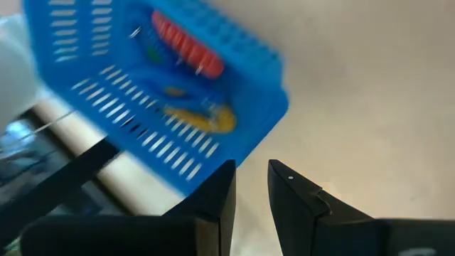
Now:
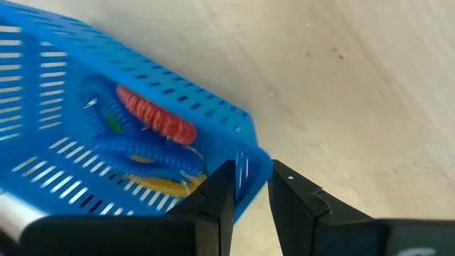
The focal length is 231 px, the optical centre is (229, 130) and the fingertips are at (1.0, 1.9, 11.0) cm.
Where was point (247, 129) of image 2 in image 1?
[275, 71]
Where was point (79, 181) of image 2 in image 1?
[122, 105]
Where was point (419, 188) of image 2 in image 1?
out of view
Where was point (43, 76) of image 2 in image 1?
[92, 0]
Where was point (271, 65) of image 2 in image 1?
out of view
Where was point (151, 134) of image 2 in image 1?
[184, 68]
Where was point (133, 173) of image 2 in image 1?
[166, 103]
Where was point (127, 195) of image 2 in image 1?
[161, 123]
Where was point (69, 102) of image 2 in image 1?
[116, 30]
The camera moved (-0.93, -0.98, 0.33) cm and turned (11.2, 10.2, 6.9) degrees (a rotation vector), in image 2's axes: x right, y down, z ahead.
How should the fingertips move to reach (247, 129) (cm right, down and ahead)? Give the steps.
Match in image 1: (275, 71)
Lens distortion: small
Without the rotation = (275, 71) rotated by (-11.2, -10.2, -6.9) degrees = (228, 116)
Disparity in x = 228 - 247 = -19 px
Pixels from centre = 228 - 229 = -1 px
Depth = (focal length * move right - pixels from centre * move ahead) / disparity = (231 * (-0.93) - (-1) * 0.33) / (-19) = (-214.83 - (-0.33)) / (-19) = -214.5 / (-19) = 11.3 cm
Right of the camera = (x - centre x) * depth / focal length = (247 - 229) * 11.3 / 231 = 0.9 cm
Down from the camera = (y - centre y) * depth / focal length = (129 - 130) * 11.3 / 231 = 0.0 cm
Offset = (right, down, depth) - fingertips = (0.9, 0.0, 11.3) - (1.0, 1.9, 11.0) = (-0.1, -1.9, 0.3) cm
Between the fingers? maybe
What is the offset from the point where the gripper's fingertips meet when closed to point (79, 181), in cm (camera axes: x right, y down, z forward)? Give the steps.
Match in image 1: (122, 105)
Lens distortion: small
Without the rotation = (122, 105) rotated by (-11.2, -10.2, -6.9) degrees = (67, 167)
Disparity in y = 167 - 181 = -14 px
Pixels from centre = 167 - 130 = 37 px
Depth = (focal length * move down - pixels from centre * move ahead) / disparity = (231 * (-0.98) - 37 * 0.33) / (-14) = (-226.38 - 12.21) / (-14) = -238.59 / (-14) = 17.0 cm
Right of the camera ≈ -11.2 cm
Down from the camera ≈ 3.8 cm
Offset = (right, down, depth) - fingertips = (-11.2, 3.8, 17.0) - (1.0, 1.9, 11.0) = (-12.2, 1.9, 6.0) cm
Between the fingers? no
